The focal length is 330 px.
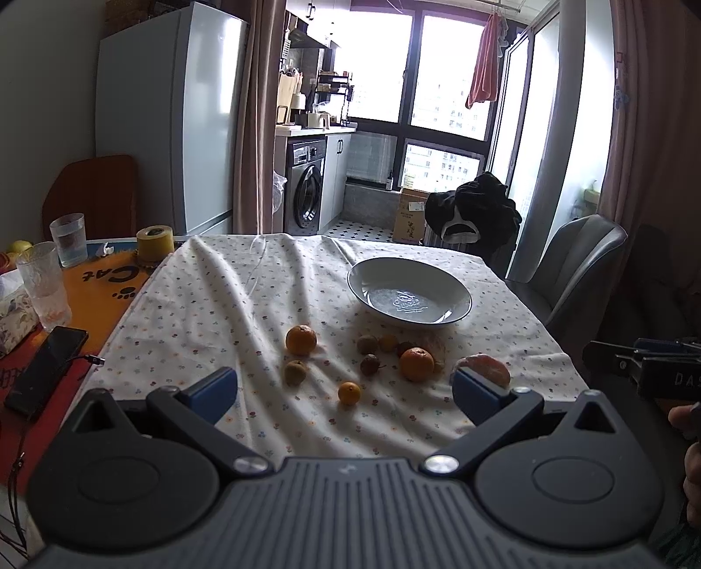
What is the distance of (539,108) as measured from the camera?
1.366 metres

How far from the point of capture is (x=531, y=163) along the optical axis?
4.935 ft

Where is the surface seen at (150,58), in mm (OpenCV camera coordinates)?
(-656, -785, 731)

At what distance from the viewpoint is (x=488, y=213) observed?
1.247m

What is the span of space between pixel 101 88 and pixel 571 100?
189.2 centimetres

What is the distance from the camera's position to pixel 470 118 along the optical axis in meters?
2.355

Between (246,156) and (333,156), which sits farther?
(333,156)

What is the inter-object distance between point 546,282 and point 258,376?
4.273ft

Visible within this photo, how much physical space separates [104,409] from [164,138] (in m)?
1.101

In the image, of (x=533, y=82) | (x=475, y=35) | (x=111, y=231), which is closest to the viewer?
(x=111, y=231)

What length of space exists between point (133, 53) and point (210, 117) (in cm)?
42.2

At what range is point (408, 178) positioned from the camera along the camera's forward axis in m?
2.819

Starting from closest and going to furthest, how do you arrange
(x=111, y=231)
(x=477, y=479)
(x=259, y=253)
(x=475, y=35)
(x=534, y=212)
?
(x=477, y=479) < (x=259, y=253) < (x=111, y=231) < (x=534, y=212) < (x=475, y=35)

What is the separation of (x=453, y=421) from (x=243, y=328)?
0.914ft

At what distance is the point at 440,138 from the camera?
2525mm

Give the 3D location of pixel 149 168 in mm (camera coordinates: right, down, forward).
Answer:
(-682, -430, 925)

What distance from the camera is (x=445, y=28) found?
6.502 ft

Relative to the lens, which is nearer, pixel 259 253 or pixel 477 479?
pixel 477 479

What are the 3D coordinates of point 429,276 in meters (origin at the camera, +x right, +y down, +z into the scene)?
(0.145, -0.026, 0.553)

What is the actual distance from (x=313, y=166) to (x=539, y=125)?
1402 millimetres

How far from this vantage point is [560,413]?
0.075m

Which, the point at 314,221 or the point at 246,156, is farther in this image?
the point at 314,221

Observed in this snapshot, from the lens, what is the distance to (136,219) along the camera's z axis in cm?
101.6
